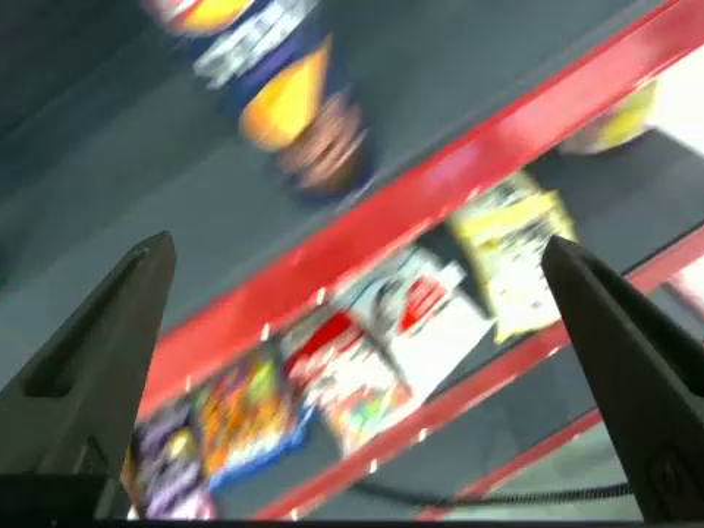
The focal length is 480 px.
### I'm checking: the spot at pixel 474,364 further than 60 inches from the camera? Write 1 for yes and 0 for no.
0

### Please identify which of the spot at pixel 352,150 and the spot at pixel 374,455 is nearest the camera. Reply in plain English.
Of the spot at pixel 374,455 and the spot at pixel 352,150, the one nearer the lens is the spot at pixel 352,150.

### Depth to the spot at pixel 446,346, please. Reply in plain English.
The camera is separated from the spot at pixel 446,346 by 25.8 inches.

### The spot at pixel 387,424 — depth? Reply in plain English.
In camera coordinates, the spot at pixel 387,424 has a depth of 25.4 inches.

